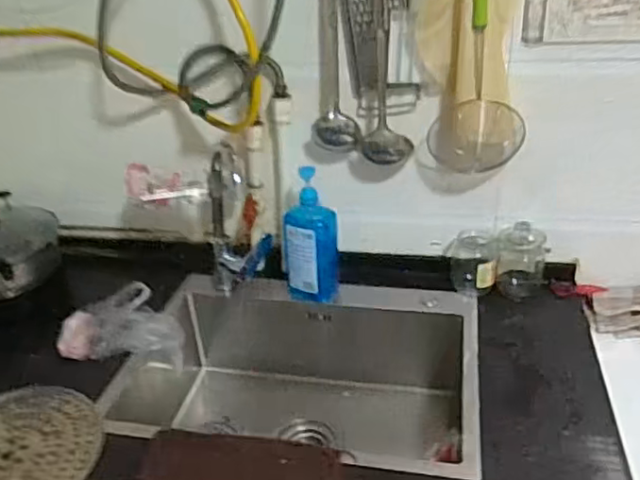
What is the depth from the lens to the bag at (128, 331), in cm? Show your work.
Edges: (61, 324), (185, 336)
Real size across the line of sight ≈ 22.2 cm
Apparent size = √((185 − 61)² + (336 − 324)²) = 125 px
Focal length ≈ 620 px
Depth = focal length × real size ÷ apparent size = 620 × 22.2 ÷ 125 = 110.1 cm
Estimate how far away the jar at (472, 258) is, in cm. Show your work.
Edges: (471, 229), (471, 295)
Real size across the line of sight ≈ 12.8 cm
Apparent size = 295 − 229 = 66 px
Depth = focal length × real size ÷ apparent size = 620 × 12.8 ÷ 66 = 120.2 cm
